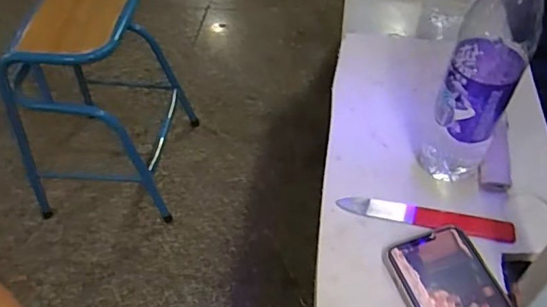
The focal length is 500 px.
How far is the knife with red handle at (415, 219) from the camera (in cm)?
48.7
